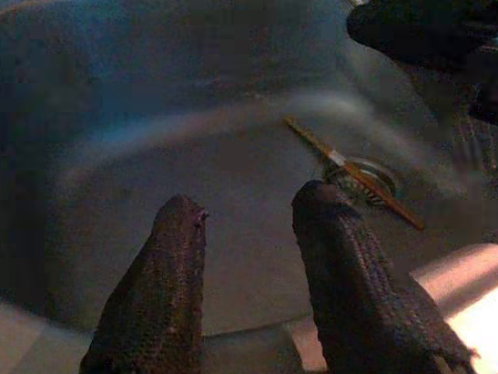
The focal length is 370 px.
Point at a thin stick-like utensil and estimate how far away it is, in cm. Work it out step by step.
Location: (330, 152)
Endpoints: (286, 117), (423, 227)
Apparent size = sqrt((423 - 286)^2 + (227 - 117)^2) = 176 px
Physical size ≈ 21.4 cm
Depth = focal length * physical size / apparent size = 370 * 21.4 / 176 = 45.0 cm
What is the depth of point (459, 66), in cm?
15.4
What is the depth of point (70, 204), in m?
0.370
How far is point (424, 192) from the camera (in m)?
0.420
